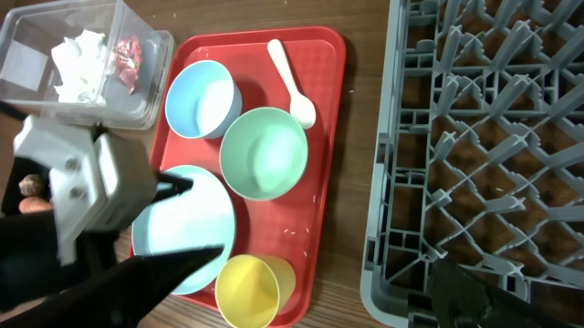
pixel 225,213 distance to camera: 42 cm.
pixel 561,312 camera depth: 28 cm.
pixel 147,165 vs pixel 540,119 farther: Pixel 540,119.
